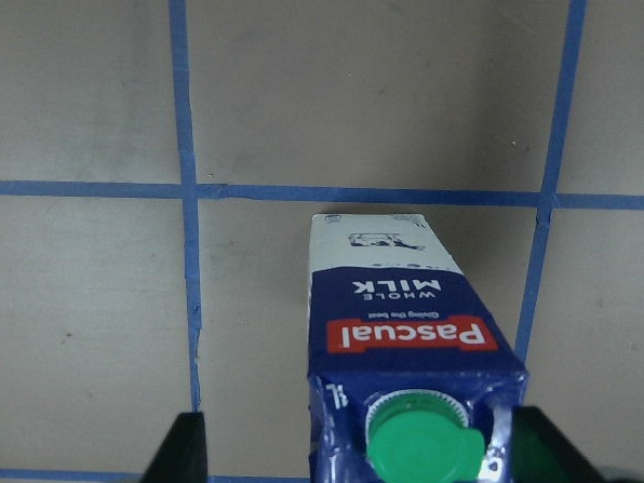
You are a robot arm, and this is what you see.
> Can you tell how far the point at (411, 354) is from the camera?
0.167 metres
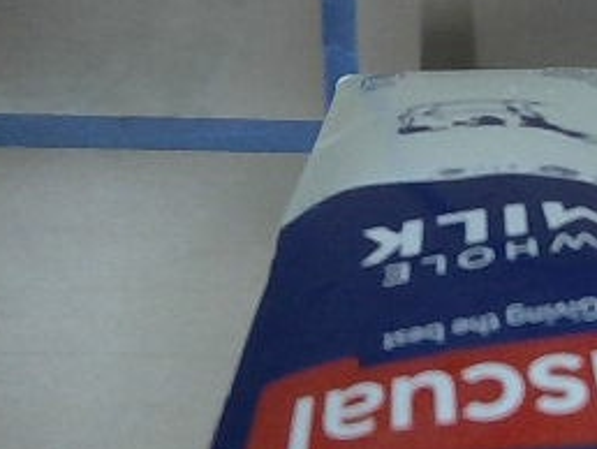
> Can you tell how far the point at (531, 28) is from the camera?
0.304 metres
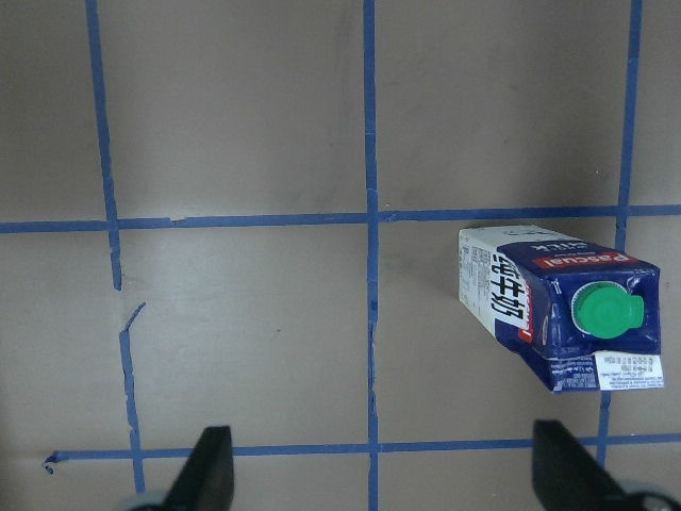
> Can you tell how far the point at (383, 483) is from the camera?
0.518 metres
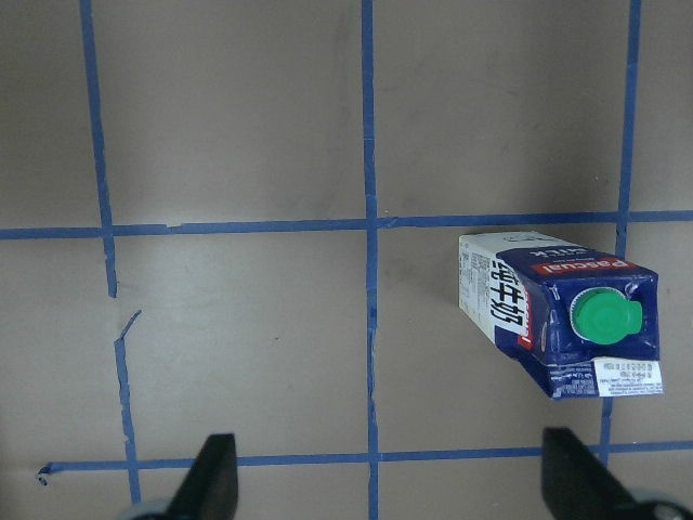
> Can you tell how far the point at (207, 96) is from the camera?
0.445 metres
